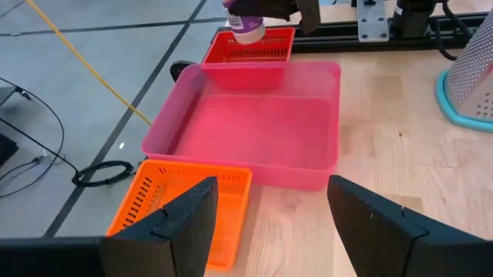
The vertical direction in the picture that takes the orange tray located at (165, 178) to the pink tray located at (249, 115) is up.
With the pink tray located at (249, 115) as the reference, the orange tray located at (165, 178) lies to the left in the picture.
